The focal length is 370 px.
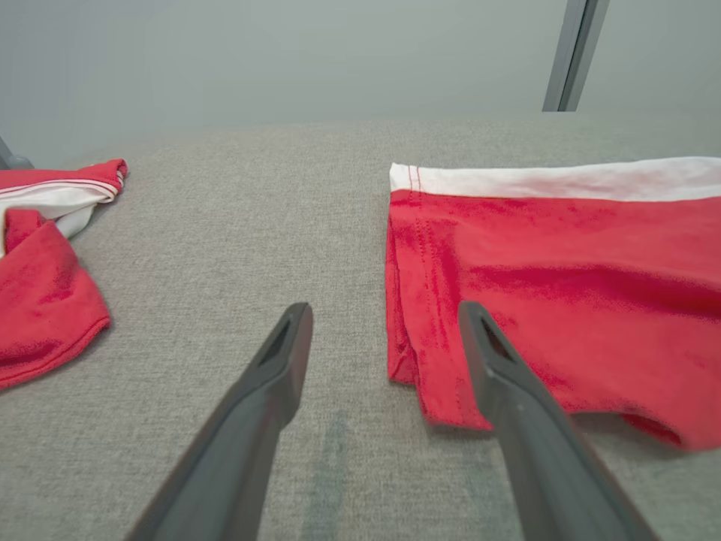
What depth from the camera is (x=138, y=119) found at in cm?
66.8

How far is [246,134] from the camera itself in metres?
0.360

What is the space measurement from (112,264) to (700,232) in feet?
1.037

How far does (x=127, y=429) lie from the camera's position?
0.146 m

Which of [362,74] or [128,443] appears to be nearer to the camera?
[128,443]

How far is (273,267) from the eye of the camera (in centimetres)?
20.1

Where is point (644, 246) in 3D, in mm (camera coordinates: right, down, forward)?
(136, -12, 162)

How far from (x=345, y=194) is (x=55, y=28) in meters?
0.640

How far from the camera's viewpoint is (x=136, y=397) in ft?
0.509

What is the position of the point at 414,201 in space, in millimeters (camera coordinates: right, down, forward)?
(30, -38, 202)

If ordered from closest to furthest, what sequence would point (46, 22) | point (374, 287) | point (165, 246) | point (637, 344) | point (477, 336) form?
point (477, 336) < point (637, 344) < point (374, 287) < point (165, 246) < point (46, 22)

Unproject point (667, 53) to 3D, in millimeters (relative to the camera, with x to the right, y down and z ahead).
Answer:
(500, -357, 549)

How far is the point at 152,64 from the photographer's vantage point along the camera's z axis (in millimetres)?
608

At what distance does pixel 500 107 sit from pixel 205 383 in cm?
65.3

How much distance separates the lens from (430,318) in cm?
15.6

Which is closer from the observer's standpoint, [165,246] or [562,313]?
[562,313]

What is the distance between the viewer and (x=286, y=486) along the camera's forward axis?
12.5 centimetres

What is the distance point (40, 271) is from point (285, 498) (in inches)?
6.44

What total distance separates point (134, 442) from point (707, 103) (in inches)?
35.76

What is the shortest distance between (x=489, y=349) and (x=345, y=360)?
8.4 centimetres

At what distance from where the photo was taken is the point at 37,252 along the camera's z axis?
0.191 meters

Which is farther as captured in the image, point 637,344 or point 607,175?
point 607,175

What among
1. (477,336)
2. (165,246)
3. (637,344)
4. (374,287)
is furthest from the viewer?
(165,246)
